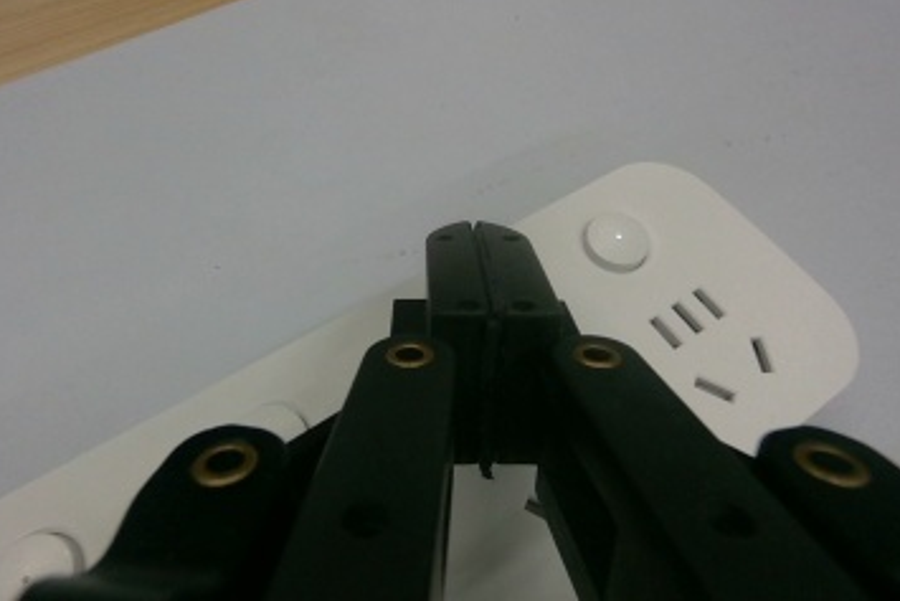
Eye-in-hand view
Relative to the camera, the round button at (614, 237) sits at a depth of 13 cm.
